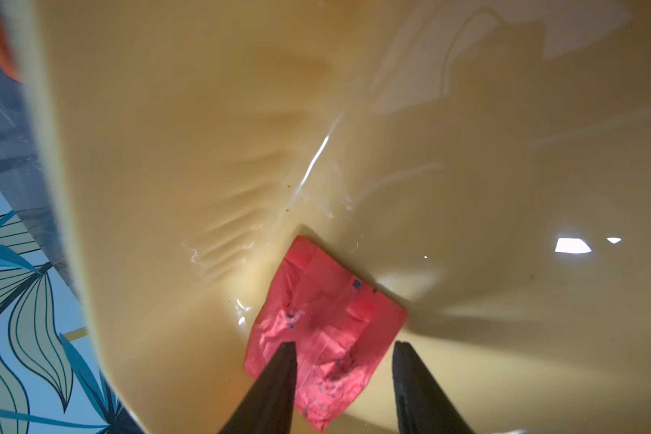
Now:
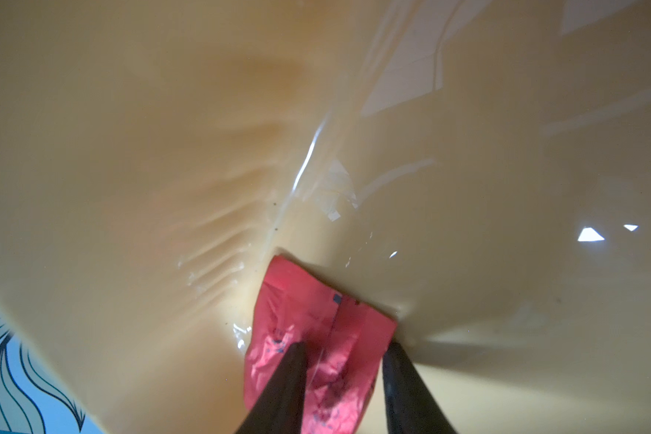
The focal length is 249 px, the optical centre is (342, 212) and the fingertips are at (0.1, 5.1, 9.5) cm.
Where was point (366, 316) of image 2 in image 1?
[380, 303]
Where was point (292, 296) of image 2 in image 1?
[310, 276]
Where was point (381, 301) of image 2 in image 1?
[392, 289]
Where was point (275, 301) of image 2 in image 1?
[293, 278]
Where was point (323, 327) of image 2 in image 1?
[337, 308]
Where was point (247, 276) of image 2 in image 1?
[255, 256]
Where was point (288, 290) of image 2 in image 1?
[307, 270]
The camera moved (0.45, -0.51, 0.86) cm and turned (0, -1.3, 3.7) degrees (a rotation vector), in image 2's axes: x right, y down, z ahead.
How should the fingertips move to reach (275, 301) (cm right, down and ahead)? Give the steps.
Same point in image 1: (293, 278)
Lens distortion: small, but non-square pixels can throw off triangulation
Estimated depth ≈ 9.2 cm
Right of the camera ≈ -2.5 cm
Down from the camera ≈ 3.1 cm
From the fingertips = (right, down, depth) − fingertips = (-2.5, 3.1, 9.2) − (0.1, 5.1, 9.5) = (-2.6, -2.0, -0.3) cm
If I closed now, would that point be between the fingertips? no
